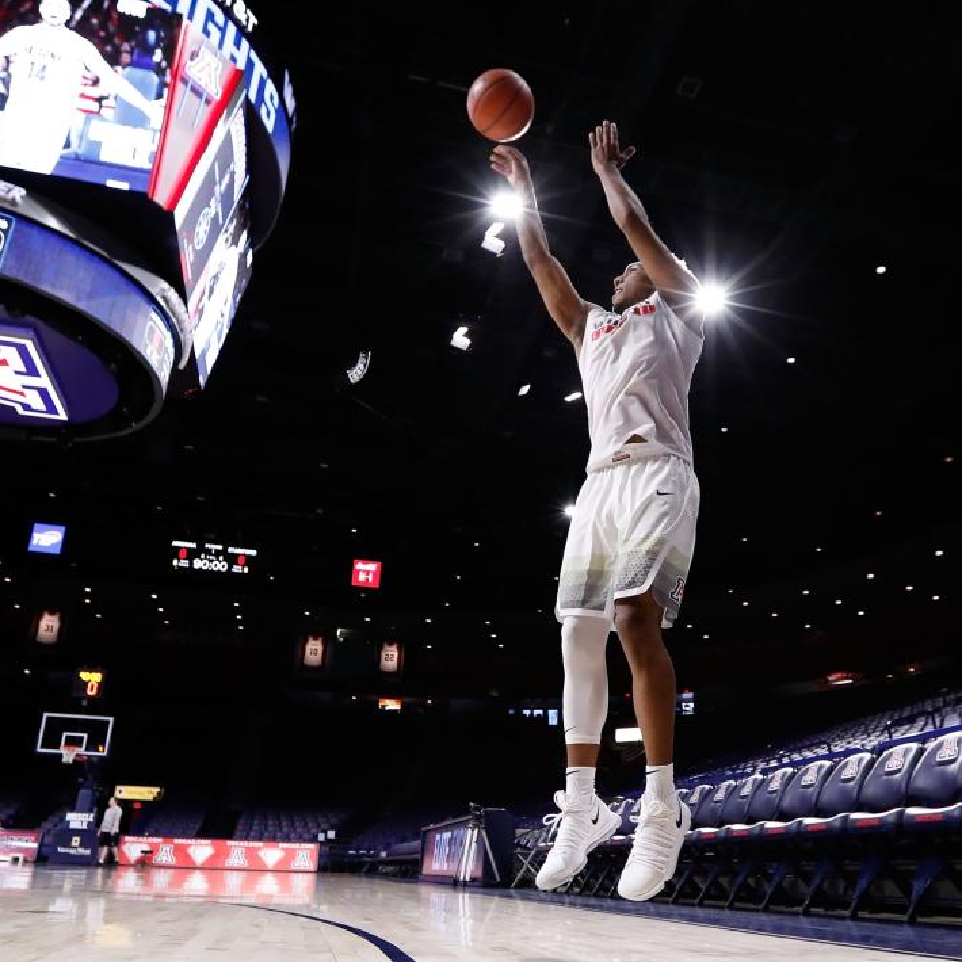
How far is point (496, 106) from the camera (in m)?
2.846
